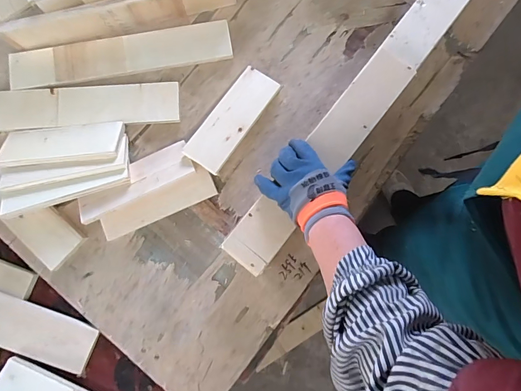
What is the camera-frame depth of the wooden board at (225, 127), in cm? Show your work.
Opposite edges: (264, 74), (197, 164)
Actual size parallel to the image plane ≈ 19.4 cm
Size in the image = √((264 - 197)² + (164 - 74)²) = 112 px
Focal length ≈ 340 px
Distance = focal length × actual size / size in the image = 340 × 19.4 / 112 = 58.9 cm
